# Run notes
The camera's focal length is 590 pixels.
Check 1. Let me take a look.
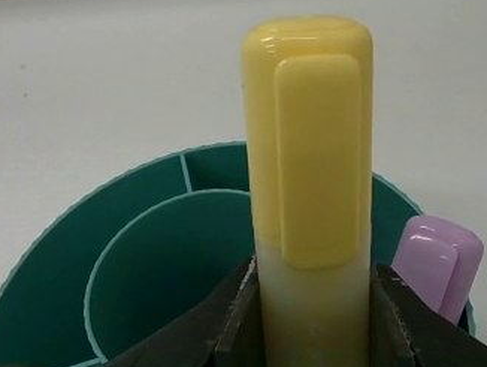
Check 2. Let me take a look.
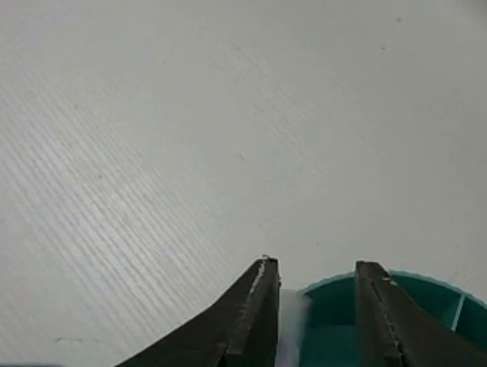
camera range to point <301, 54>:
40.4 cm
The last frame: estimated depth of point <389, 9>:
43.9 cm
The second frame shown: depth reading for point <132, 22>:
39.6 cm
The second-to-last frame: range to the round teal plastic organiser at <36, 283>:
20.6 cm
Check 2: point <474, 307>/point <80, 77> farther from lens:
point <80, 77>
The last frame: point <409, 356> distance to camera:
8.1 cm
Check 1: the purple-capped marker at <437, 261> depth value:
14.5 cm
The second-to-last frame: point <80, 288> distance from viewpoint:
22.2 cm
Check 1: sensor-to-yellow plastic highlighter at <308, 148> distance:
10.1 cm
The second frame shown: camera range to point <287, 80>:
39.2 cm
